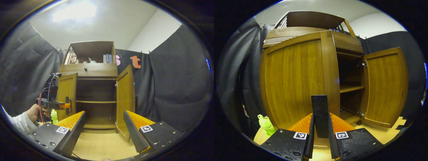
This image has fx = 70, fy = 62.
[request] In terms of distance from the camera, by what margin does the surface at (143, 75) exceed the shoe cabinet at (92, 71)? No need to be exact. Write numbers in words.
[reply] Eighteen inches
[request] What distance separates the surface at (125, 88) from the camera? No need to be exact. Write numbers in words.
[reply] Sixteen inches
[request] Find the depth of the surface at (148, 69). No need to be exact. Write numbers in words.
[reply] Forty-four inches
